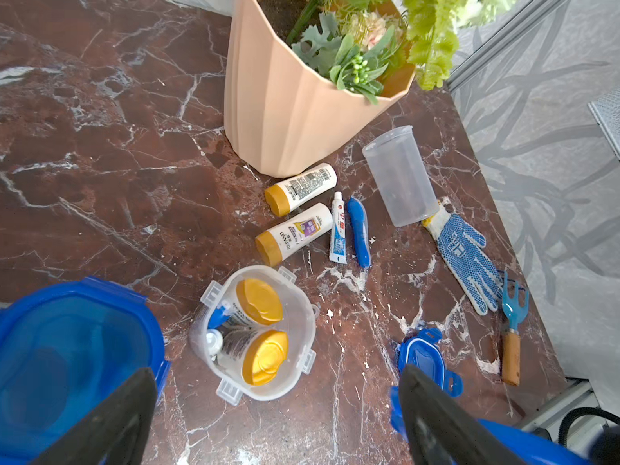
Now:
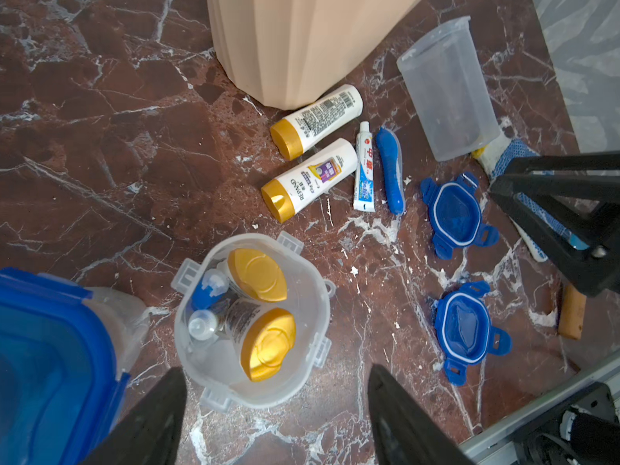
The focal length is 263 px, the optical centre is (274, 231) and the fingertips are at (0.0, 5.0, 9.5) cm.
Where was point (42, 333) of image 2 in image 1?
[115, 322]
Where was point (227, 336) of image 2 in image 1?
[227, 357]
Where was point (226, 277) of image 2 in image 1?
[232, 303]
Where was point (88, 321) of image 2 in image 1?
[148, 316]
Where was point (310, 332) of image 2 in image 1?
[299, 346]
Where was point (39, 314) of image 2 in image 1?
[114, 308]
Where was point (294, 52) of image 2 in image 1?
[289, 140]
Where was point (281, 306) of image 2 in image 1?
[276, 328]
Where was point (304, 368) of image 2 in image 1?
[294, 374]
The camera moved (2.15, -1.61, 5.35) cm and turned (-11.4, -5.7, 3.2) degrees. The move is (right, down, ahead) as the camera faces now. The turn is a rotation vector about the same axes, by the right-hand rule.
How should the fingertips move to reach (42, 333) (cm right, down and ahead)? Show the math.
In image 1: (115, 322)
Lens distortion: small
With the camera's turn undone = (115, 322) rotated by (11.4, 5.7, -3.2) degrees = (159, 271)
Parallax in x = 159 − 42 = 117 px
Pixels from centre = 159 − 274 = -115 px
Depth = (focal length × move right − pixels from centre × move ahead) / parallax = (263 × 2.15 − (-115) × 5.35) / 117 = (565.45 − (-615.25)) / 117 = 1180.7 / 117 = 10.1 cm
Right of the camera ≈ -8.9 cm
Down from the camera ≈ 3.7 cm
Offset = (right, down, depth) − fingertips = (-8.9, 3.7, 10.1) − (0.0, 5.0, 9.5) = (-8.9, -1.3, 0.6) cm
Is that point where the fingertips would close? no
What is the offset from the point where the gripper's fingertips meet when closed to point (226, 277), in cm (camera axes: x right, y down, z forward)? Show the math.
In image 1: (232, 303)
Lens distortion: small
With the camera's turn undone = (232, 303) rotated by (11.4, 5.7, -3.2) degrees = (262, 250)
Parallax in x = 262 − 226 = 36 px
Pixels from centre = 262 − 274 = -12 px
Depth = (focal length × move right − pixels from centre × move ahead) / parallax = (263 × 2.15 − (-12) × 5.35) / 36 = (565.45 − (-64.2)) / 36 = 629.65 / 36 = 17.5 cm
Right of the camera ≈ -3.2 cm
Down from the camera ≈ 2.9 cm
Offset = (right, down, depth) − fingertips = (-3.2, 2.9, 17.5) − (0.0, 5.0, 9.5) = (-3.2, -2.1, 8.0) cm
Is that point where the fingertips would close? no
